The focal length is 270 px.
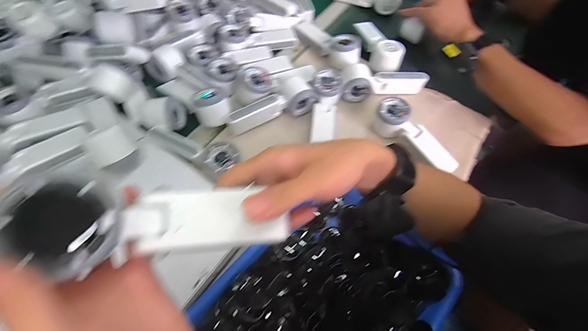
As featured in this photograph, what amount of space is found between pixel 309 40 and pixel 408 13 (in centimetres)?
21.9

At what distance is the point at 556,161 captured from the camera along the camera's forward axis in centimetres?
64.5

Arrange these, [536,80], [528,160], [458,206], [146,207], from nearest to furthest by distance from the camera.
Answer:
1. [146,207]
2. [458,206]
3. [536,80]
4. [528,160]

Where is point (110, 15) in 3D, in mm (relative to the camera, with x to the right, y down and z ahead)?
(-324, -264, 475)

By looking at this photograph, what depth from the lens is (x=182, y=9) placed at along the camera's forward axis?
557mm

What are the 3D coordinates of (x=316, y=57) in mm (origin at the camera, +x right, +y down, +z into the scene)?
(49, -240, 600)

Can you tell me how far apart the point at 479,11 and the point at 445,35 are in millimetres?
292

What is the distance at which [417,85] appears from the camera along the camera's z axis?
0.545 metres

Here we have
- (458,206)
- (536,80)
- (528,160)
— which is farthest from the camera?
(528,160)

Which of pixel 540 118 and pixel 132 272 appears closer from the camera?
pixel 132 272

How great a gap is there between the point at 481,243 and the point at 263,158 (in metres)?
0.280

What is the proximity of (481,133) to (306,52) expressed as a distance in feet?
1.288

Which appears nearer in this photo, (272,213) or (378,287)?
(272,213)

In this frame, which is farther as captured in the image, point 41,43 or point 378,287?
point 41,43

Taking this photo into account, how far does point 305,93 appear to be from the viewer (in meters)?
0.492

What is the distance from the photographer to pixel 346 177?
0.219m

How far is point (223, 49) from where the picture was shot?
1.851ft

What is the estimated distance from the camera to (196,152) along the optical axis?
0.432m

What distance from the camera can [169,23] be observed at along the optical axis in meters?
0.579

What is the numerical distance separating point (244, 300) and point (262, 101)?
317 mm

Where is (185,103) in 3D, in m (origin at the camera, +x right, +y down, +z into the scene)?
(-0.198, -0.112, 0.488)

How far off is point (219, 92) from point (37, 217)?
36.4 cm

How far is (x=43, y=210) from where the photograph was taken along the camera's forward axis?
5.84 inches
